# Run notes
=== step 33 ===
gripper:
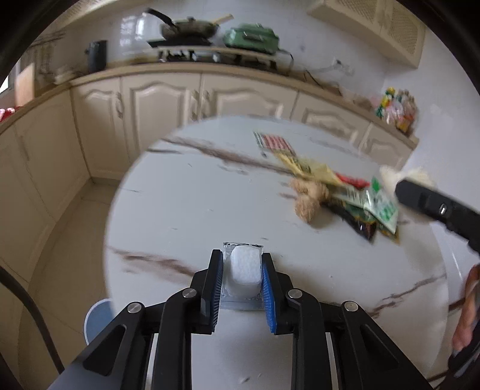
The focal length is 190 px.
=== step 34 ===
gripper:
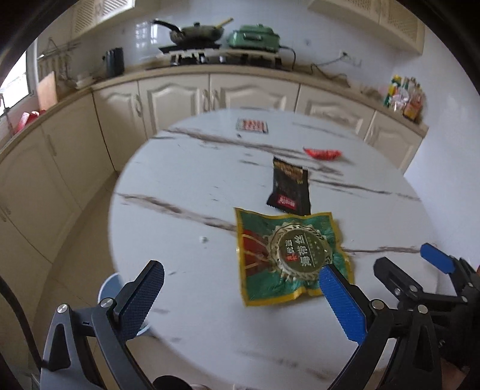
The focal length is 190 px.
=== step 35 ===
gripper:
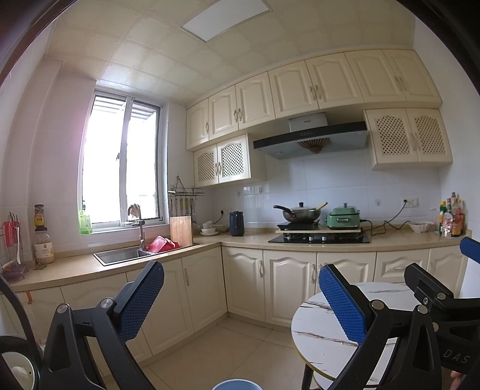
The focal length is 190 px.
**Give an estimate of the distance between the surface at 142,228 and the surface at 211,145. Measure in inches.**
45.5

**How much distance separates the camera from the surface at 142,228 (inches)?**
58.2

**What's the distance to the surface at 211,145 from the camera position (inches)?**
80.3

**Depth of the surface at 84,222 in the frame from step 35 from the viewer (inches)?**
45.4

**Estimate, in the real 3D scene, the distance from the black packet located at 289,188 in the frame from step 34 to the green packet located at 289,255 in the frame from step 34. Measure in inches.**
4.1

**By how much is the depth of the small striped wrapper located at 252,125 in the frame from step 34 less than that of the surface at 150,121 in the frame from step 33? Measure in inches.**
14.6

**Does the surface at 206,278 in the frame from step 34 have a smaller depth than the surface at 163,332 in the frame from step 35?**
yep

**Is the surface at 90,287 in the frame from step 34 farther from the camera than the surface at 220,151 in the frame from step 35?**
nope

